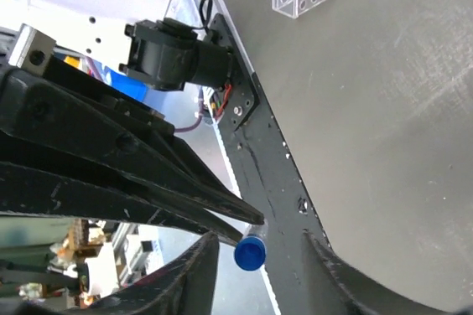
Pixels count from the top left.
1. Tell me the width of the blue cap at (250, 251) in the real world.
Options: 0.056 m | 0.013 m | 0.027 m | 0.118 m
0.013 m
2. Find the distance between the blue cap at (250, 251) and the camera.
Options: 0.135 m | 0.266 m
0.135 m
